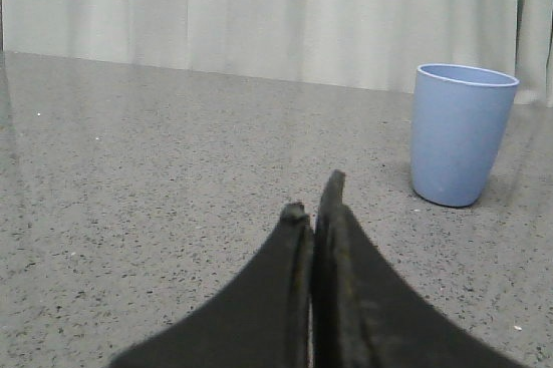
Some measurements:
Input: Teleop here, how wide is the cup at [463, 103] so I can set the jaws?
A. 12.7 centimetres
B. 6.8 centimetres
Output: B
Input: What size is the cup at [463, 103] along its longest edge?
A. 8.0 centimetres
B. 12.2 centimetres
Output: B
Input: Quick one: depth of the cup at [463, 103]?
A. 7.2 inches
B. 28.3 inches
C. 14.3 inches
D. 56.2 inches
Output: C
